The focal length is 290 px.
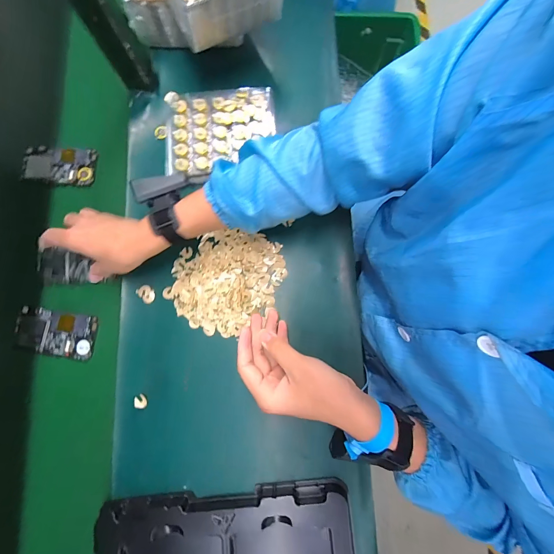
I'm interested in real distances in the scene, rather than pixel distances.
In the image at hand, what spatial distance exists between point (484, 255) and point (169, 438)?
0.441 metres

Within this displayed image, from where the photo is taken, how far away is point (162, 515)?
0.385m

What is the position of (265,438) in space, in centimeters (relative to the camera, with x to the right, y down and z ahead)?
(-1.7, 24.0, 43.6)

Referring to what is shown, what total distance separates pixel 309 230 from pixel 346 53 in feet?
1.979

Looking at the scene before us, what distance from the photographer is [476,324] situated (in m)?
0.228

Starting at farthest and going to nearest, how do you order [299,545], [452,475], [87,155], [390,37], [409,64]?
[390,37] → [87,155] → [299,545] → [452,475] → [409,64]

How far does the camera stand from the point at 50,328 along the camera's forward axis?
0.449 metres

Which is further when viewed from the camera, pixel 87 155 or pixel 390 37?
pixel 390 37

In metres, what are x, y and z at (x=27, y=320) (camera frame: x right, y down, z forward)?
(-0.383, 0.067, 0.451)

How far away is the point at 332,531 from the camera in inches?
14.89

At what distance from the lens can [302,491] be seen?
396 mm

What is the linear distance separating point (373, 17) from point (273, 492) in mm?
995

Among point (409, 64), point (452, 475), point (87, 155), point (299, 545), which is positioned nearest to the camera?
point (409, 64)

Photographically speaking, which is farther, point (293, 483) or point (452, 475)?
point (293, 483)

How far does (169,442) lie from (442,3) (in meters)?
2.115

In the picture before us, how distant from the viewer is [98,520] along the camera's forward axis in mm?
384

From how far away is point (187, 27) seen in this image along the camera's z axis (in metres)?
0.395

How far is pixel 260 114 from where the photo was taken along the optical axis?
46.9 centimetres

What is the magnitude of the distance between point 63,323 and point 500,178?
55.9cm

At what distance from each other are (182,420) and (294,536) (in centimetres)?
21.1

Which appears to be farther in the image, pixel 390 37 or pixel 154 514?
pixel 390 37

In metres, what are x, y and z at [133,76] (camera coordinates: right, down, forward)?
(-0.225, -0.315, 0.460)

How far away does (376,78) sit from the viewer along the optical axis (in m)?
0.265
